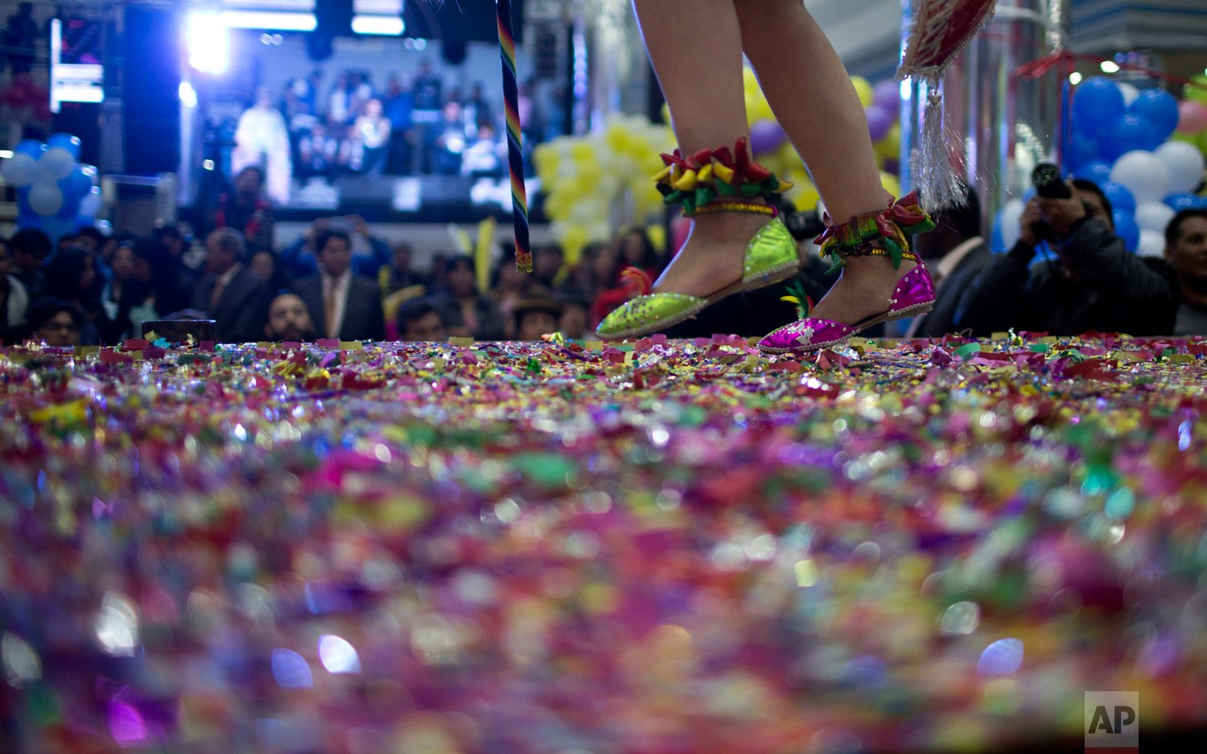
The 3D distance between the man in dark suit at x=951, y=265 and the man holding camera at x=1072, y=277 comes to 0.48 m.
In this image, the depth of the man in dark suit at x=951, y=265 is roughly 4.30 m.
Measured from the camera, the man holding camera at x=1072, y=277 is 3.91 m away.
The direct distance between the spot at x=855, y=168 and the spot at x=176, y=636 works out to 1.64 m.
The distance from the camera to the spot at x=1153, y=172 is 5.51 m.
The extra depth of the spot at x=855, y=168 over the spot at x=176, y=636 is 1.05 m.
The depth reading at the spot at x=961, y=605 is 1.47 m.
